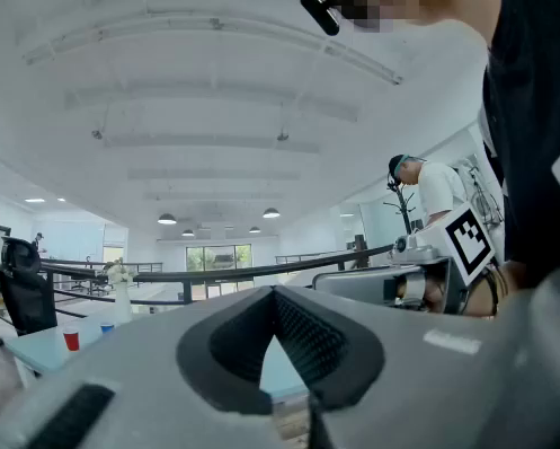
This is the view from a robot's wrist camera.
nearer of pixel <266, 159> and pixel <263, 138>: pixel <263, 138>
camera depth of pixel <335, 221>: 15.0 ft
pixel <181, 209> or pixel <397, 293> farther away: pixel <181, 209>
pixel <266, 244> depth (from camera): 21.4 ft
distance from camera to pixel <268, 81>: 7.0 ft
